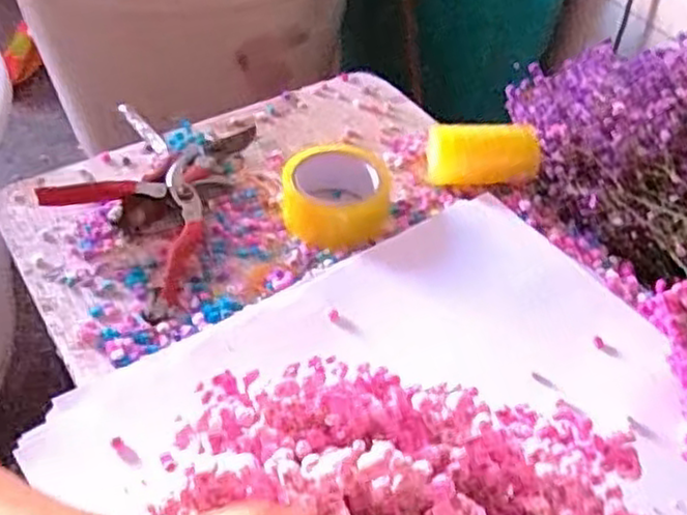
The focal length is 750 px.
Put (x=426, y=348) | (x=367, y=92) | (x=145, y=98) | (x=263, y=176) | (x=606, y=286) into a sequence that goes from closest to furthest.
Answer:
(x=426, y=348), (x=606, y=286), (x=263, y=176), (x=367, y=92), (x=145, y=98)

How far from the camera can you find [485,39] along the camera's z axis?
4.309 ft

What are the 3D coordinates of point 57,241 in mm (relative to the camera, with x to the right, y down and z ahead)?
(-270, -15, 702)

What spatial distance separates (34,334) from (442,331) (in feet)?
1.826

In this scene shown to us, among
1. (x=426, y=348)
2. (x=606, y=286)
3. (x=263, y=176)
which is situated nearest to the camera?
(x=426, y=348)

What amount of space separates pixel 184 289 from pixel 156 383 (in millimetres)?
125

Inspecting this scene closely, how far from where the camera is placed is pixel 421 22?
1383 millimetres

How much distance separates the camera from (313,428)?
0.412m

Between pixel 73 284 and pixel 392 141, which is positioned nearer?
pixel 73 284

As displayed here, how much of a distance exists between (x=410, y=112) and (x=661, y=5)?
1.479 feet

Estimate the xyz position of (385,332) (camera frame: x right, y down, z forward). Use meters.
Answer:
(0.035, 0.062, 0.628)

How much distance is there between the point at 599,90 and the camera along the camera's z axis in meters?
0.771

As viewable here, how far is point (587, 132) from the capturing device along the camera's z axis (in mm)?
738

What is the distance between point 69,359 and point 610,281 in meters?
0.486

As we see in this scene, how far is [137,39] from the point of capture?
117.5 cm

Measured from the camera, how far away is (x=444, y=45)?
136.5 centimetres

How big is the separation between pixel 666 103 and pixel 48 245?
2.008ft

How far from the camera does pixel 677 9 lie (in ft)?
3.433

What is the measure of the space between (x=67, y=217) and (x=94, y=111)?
1.972 feet

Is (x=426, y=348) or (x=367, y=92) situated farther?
(x=367, y=92)

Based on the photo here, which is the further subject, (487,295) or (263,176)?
(263,176)

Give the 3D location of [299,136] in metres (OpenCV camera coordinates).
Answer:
(-0.050, -0.137, 0.842)

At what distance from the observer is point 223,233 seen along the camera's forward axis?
71.1 centimetres
